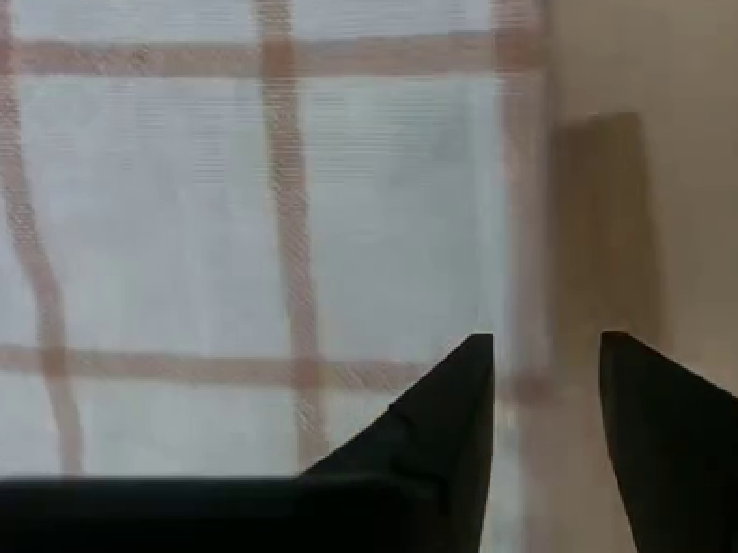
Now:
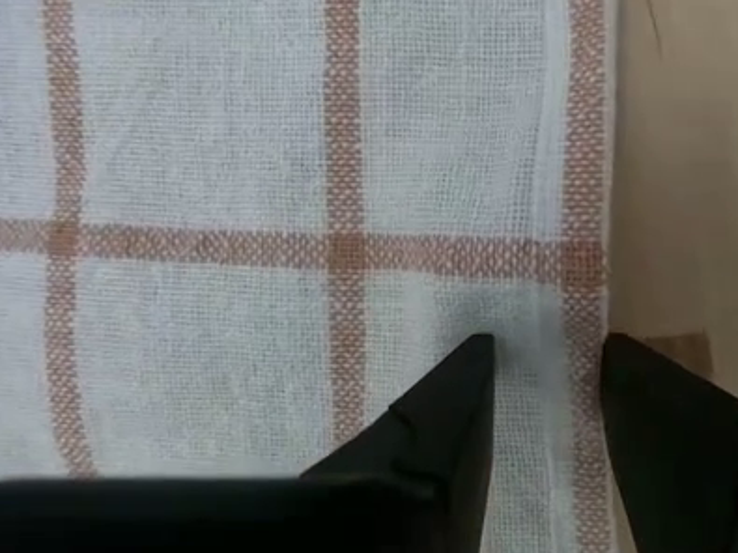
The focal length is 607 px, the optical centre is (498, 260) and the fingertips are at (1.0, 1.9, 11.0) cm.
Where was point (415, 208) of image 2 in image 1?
[344, 10]
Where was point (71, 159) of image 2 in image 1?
out of view
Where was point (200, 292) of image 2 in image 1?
[146, 102]
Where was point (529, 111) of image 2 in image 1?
out of view
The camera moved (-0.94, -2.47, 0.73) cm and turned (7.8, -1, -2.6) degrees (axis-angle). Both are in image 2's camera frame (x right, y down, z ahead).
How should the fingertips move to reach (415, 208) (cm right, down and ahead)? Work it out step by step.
Same point in image 1: (344, 10)
Lens distortion: small
With the camera's turn undone = (344, 10) rotated by (-7.8, 1, 2.6) degrees = (371, 97)
Parallax in y = 97 - 208 = -111 px
Pixels from centre = 97 - 260 = -163 px
Depth = (focal length * move down - pixels from centre * move ahead) / parallax = (607 * (-2.47) - (-163) * 0.73) / (-111) = (-1499.29 - (-118.99)) / (-111) = -1380.3 / (-111) = 12.4 cm
Right of the camera = (x - centre x) * depth / focal length = (415 - 498) * 12.4 / 607 = -1.7 cm
Down from the camera = (y - centre y) * depth / focal length = (208 - 260) * 12.4 / 607 = -1.1 cm
Offset = (right, down, depth) - fingertips = (-1.7, -1.1, 12.4) - (1.0, 1.9, 11.0) = (-2.7, -3.0, 1.4) cm
Would closing now pinch that exact spot? no
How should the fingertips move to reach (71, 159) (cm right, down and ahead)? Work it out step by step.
Same point in image 1: out of view, so can't triangulate
Depth ≈ 12.1 cm
Right of the camera = (x - centre x) * depth / focal length = (71 - 498) * 12.1 / 607 = -8.5 cm
Down from the camera = (y - centre y) * depth / focal length = (159 - 260) * 12.1 / 607 = -2.0 cm
Offset = (right, down, depth) - fingertips = (-8.5, -2.0, 12.1) - (1.0, 1.9, 11.0) = (-9.5, -3.9, 1.1) cm
Would closing now pinch that exact spot? no
